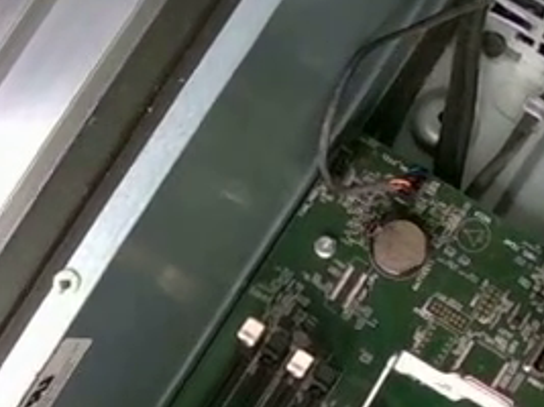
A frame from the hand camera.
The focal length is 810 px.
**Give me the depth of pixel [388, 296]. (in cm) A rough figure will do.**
approximately 29 centimetres

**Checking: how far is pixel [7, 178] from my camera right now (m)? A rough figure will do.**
approximately 0.35 metres

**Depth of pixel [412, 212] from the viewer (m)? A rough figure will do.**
approximately 0.30 metres

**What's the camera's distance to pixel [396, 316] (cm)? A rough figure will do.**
approximately 29 centimetres

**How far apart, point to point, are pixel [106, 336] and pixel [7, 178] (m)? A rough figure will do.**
approximately 0.16 metres

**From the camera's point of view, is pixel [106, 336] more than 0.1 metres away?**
yes

